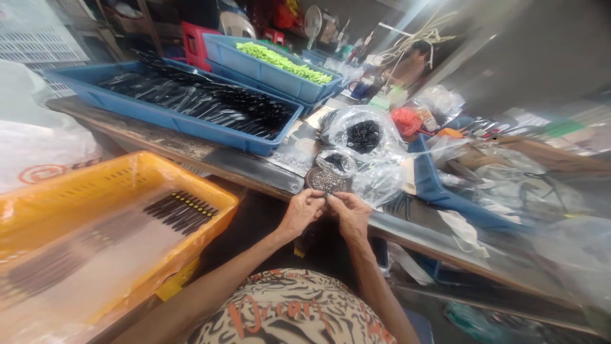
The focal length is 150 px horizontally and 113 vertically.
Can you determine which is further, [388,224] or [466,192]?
[466,192]

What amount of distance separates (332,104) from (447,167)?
0.615 metres

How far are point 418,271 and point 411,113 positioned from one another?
3.882ft

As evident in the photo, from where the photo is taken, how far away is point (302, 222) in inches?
9.47

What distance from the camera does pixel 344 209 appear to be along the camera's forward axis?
0.267m

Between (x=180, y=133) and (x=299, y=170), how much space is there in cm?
29.4

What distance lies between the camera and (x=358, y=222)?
0.835ft

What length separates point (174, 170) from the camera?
430 millimetres

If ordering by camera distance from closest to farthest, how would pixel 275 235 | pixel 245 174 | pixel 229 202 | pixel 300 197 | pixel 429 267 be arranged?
pixel 275 235 → pixel 300 197 → pixel 245 174 → pixel 229 202 → pixel 429 267

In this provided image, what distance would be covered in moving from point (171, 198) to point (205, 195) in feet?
0.766

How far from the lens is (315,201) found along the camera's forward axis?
28.0cm

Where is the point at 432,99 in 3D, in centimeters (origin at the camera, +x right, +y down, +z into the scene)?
(69.2, -51.2, 79.2)

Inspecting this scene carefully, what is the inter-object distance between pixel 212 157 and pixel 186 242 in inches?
9.62

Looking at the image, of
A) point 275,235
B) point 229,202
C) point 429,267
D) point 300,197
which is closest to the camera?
point 275,235

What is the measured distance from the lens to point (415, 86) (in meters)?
4.391

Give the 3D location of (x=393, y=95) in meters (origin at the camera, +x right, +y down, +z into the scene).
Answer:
(0.609, -0.676, 0.997)

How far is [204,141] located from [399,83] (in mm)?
2186

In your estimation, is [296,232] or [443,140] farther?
[443,140]

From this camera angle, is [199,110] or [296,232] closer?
[296,232]

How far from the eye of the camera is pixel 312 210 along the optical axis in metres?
0.254

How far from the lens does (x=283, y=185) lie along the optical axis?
317 mm

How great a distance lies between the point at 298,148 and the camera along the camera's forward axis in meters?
0.435

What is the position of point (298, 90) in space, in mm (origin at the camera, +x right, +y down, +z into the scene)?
(-9, -348, 478)
